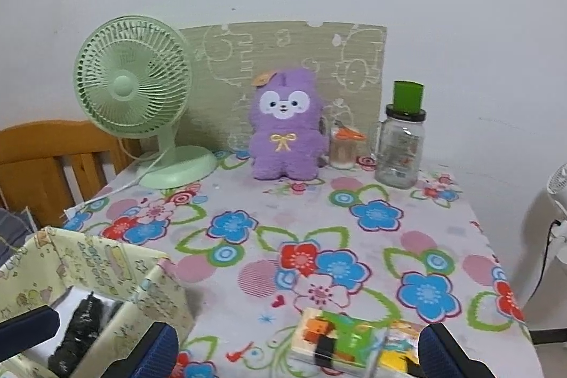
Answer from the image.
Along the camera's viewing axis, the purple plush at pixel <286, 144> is 56.1 cm out.
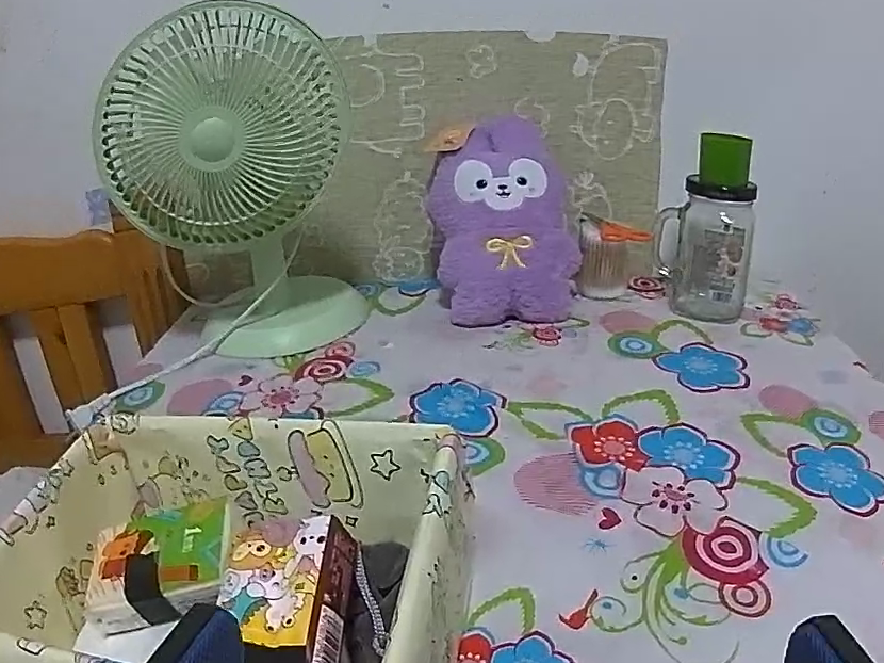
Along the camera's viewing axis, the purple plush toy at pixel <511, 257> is 60.4 cm out.
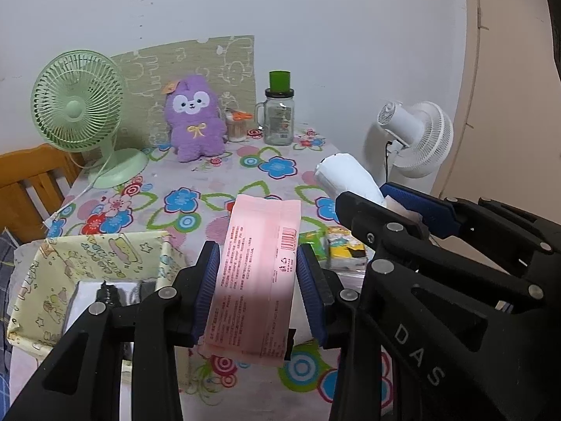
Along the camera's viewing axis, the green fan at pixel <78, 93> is 33.4 cm out.
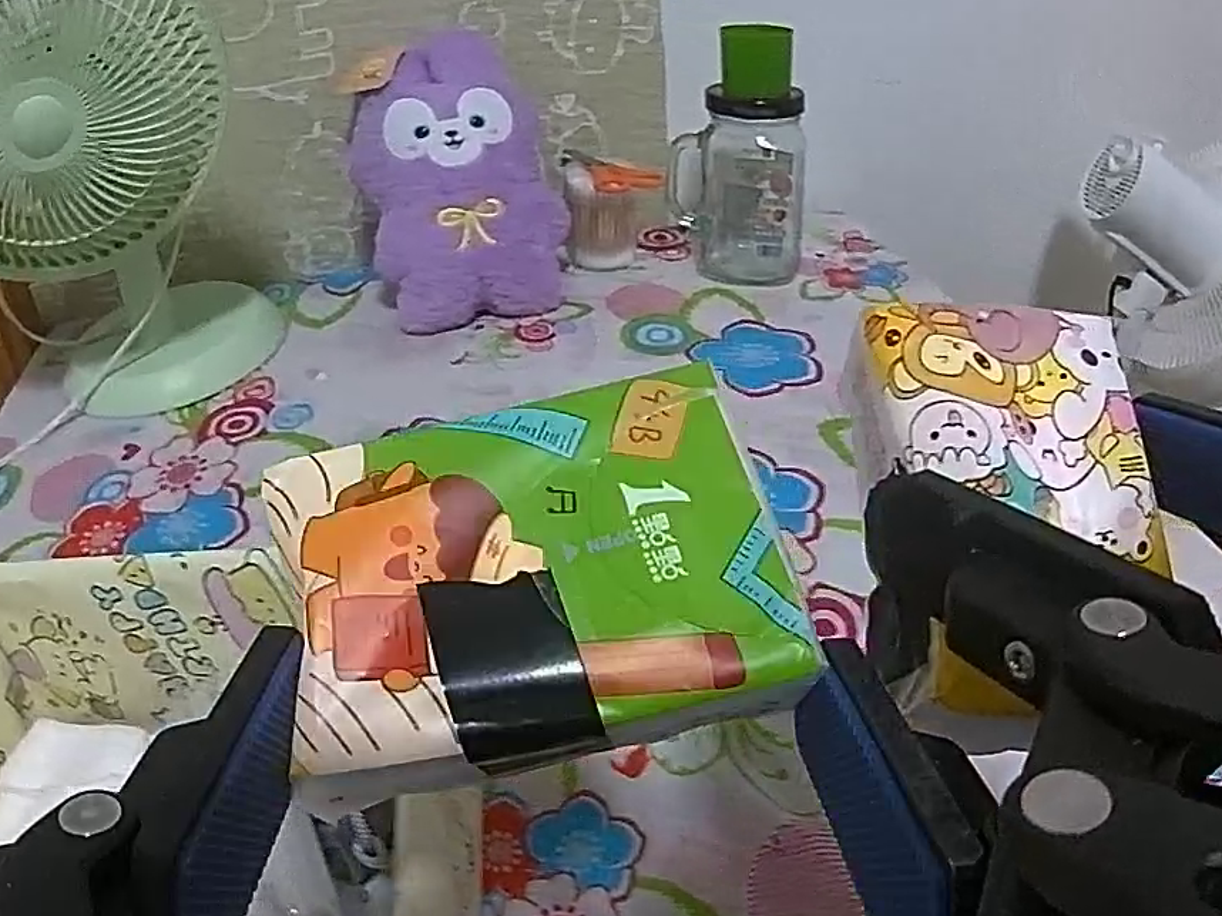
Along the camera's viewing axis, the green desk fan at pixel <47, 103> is 38.7 cm out.
